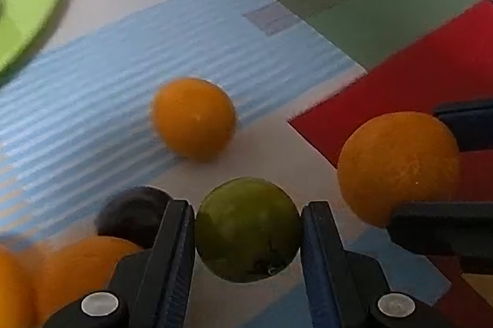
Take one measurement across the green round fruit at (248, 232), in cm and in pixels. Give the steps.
True size ≈ 2.7 cm
Opposite edges: (248, 178), (248, 281)
Apparent size = 281 - 178 = 103 px
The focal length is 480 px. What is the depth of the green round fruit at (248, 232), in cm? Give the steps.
Distance from the camera = focal length · true size / apparent size = 480 · 2.7 / 103 = 12.6 cm
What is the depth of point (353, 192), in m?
0.146
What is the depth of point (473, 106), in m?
0.147
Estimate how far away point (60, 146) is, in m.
0.195
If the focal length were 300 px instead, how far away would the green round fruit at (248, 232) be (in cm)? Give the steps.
Distance from the camera = focal length · true size / apparent size = 300 · 2.7 / 103 = 7.9 cm
